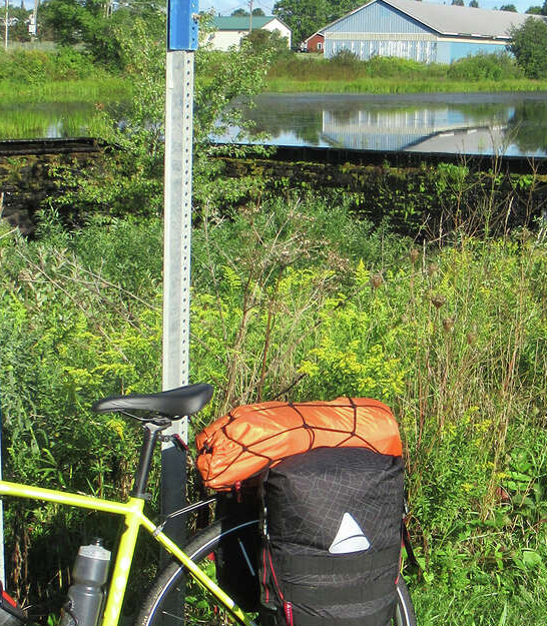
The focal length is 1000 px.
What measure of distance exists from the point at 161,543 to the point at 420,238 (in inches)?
447

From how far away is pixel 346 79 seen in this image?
56984 millimetres

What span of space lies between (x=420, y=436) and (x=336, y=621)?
155 centimetres

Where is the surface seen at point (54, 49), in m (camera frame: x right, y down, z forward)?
(-8.07, -9.71, 36.23)

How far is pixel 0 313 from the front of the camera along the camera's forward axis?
4.13 metres

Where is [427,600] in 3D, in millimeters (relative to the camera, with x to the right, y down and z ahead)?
(552, 1033, 3673)

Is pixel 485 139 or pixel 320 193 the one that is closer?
pixel 320 193

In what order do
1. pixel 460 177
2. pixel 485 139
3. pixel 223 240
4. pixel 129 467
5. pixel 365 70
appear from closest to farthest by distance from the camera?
pixel 129 467
pixel 223 240
pixel 460 177
pixel 485 139
pixel 365 70

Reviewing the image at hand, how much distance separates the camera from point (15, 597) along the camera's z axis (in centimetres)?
346

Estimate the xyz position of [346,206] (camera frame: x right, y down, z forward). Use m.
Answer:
(1.01, -1.49, 14.02)

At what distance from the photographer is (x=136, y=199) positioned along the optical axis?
13188 millimetres

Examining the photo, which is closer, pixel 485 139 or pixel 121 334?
pixel 121 334

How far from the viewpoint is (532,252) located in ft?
19.3

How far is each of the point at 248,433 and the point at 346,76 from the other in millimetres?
58270

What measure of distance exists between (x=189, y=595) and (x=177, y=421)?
719mm

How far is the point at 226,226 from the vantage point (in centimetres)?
1195

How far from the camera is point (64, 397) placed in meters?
3.63

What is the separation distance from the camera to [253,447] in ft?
8.89

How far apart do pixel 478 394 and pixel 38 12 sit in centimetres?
2398

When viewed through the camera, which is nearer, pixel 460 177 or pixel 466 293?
pixel 466 293

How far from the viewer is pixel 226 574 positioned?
2833mm

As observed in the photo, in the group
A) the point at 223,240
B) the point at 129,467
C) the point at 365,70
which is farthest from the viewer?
the point at 365,70

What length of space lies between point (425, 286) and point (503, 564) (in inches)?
71.0
